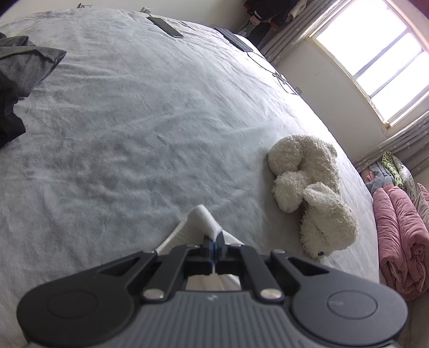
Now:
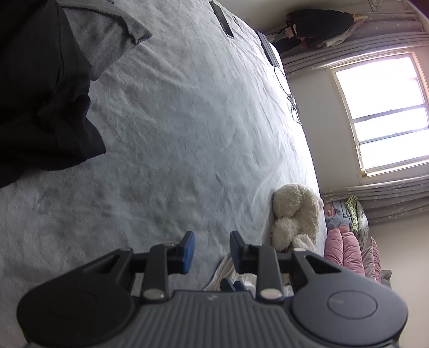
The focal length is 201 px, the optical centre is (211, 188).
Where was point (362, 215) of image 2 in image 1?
[402, 167]
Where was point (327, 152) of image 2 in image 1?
[344, 119]
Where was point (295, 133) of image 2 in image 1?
[291, 102]
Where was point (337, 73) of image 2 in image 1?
[317, 38]
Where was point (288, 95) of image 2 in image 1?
[273, 72]
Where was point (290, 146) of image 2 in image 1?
[286, 113]
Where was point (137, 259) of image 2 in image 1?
on the gripper
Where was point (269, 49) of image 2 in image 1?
[236, 39]
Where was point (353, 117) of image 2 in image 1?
[352, 74]
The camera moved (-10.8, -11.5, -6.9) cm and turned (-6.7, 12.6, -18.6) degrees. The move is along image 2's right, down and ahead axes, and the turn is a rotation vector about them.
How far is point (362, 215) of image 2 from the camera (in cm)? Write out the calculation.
Match in image 1: (402, 167)
Lens distortion: too large to triangulate
Depth by eye ~ 166.7 cm
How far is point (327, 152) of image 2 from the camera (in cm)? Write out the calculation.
Match in image 1: (344, 119)
Lens distortion: too large to triangulate
Depth by eye ~ 208.4 cm
